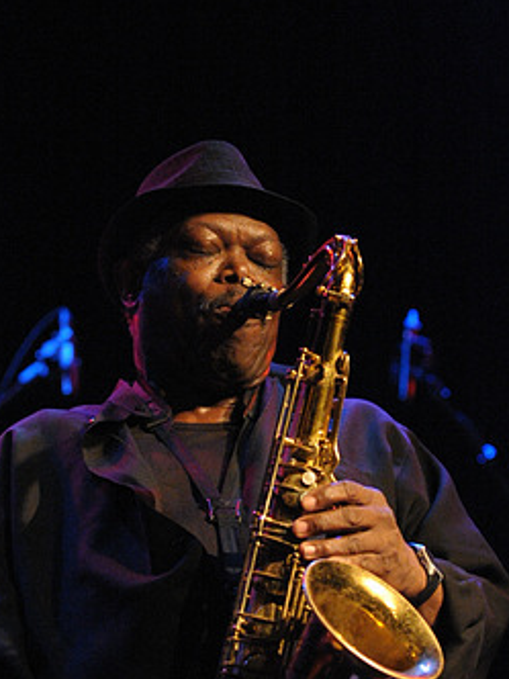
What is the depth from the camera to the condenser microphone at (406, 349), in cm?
582.0
